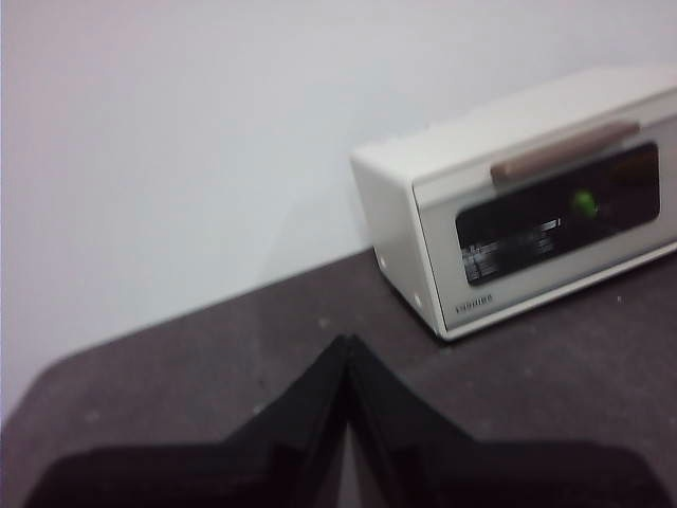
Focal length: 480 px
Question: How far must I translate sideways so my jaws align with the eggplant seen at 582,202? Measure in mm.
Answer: 235 to the right

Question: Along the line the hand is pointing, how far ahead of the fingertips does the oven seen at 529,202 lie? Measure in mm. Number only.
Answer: 350

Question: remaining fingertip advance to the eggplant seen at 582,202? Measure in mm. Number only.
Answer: 365

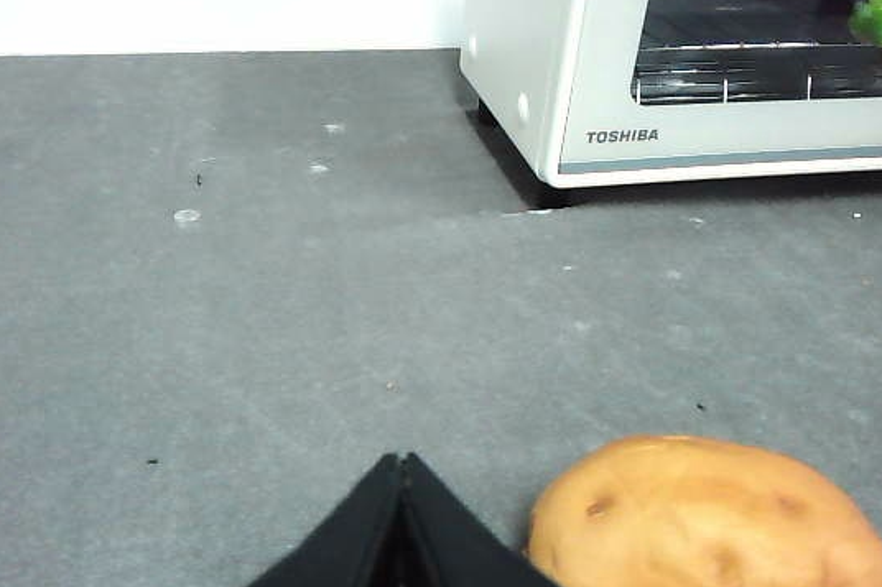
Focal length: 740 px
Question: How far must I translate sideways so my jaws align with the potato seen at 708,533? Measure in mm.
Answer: 78 to the right

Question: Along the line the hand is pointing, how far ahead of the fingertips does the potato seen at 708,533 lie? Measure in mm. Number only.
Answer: 57

